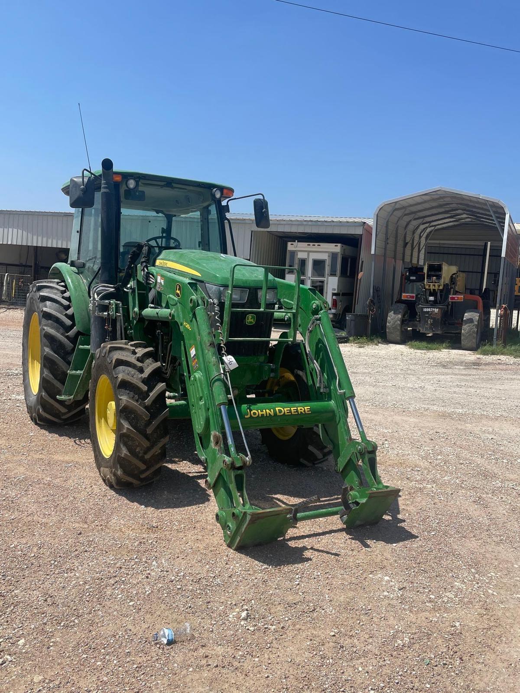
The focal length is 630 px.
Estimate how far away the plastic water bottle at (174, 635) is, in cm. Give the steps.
Edges: (152, 639), (191, 631)
Actual size: about 20.4 cm
Size in pixels = sqrt((191 - 152)^2 + (639 - 631)^2) = 40 px
Distance from the camera = focal length * actual size / size in pixels = 630 * 20.4 / 40 = 321.3 cm
